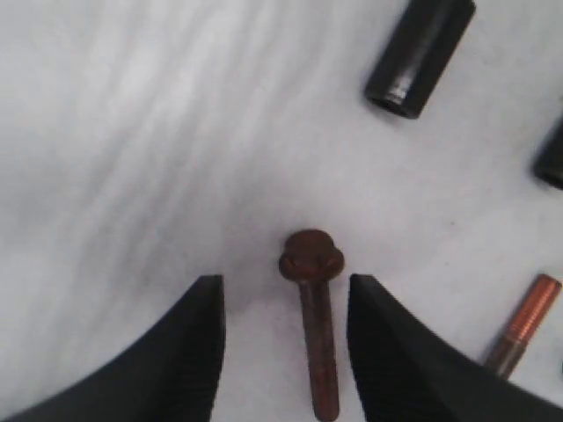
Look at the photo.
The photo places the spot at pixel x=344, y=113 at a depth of 0.132 m.
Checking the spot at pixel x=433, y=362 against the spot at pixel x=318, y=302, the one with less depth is the spot at pixel x=433, y=362.
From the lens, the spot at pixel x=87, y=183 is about 0.118 m away.
